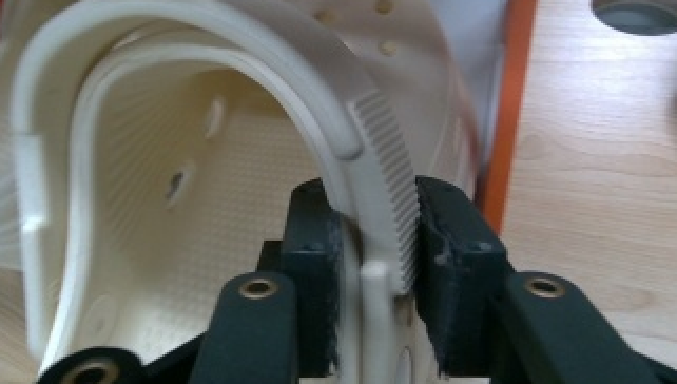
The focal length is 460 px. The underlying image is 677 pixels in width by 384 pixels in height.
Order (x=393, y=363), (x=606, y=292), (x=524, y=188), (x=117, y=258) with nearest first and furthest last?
(x=393, y=363) < (x=117, y=258) < (x=606, y=292) < (x=524, y=188)

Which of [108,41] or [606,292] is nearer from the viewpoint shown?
[108,41]

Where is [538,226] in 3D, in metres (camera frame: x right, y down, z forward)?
(0.078, 0.014, 0.178)

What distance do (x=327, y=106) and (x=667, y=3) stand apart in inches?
10.21

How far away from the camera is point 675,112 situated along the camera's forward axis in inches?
7.70

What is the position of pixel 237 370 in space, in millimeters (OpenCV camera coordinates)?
(-12, 21, 55)

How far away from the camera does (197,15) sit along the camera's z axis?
8.1 cm

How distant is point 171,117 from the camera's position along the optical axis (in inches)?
5.93

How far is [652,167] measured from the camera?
7.20 inches

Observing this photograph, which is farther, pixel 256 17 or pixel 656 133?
pixel 656 133

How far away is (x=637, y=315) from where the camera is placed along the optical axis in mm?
153

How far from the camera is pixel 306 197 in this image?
9.6 cm

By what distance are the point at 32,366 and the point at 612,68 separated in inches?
11.29

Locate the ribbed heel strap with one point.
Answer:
(205, 34)

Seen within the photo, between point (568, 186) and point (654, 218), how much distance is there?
32 mm

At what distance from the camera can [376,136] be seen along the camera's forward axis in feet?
0.262

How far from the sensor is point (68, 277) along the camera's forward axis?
0.380 feet
